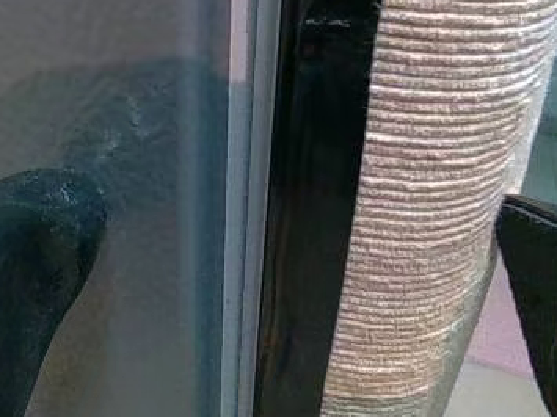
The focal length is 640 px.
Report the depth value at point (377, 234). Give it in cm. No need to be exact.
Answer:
Approx. 10 centimeters.
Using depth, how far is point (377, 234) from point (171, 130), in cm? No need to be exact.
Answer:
Approx. 4 centimeters.
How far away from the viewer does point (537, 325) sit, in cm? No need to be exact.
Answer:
Approx. 9 centimeters.
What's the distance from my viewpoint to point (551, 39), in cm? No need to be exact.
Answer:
Approx. 9 centimeters.
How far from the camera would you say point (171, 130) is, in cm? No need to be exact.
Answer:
Approx. 9 centimeters.
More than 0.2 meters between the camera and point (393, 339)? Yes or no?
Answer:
No.
